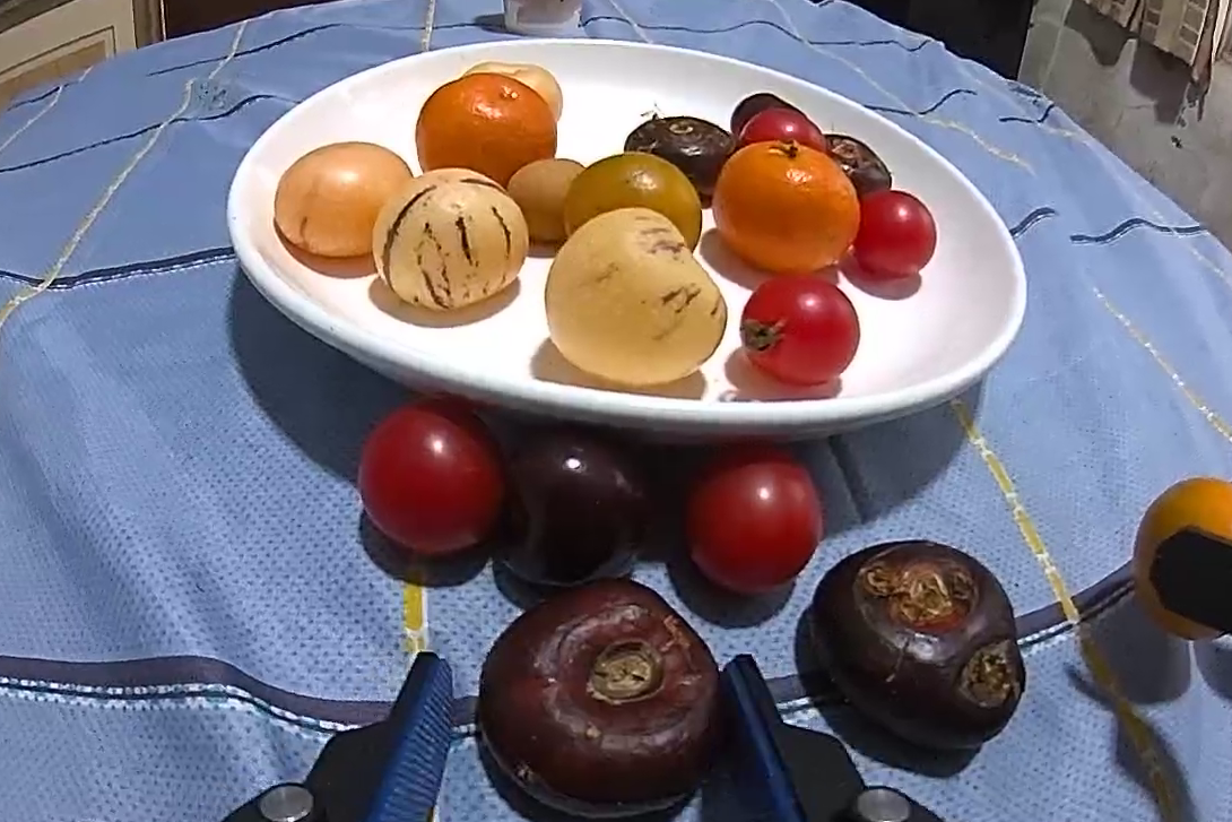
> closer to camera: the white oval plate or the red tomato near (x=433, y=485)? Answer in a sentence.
Pretty sure it's the red tomato.
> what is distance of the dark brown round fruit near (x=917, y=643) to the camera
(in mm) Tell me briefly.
Somewhere near 114 millimeters.
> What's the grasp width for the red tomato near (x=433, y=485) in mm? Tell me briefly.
About 28 millimeters across.
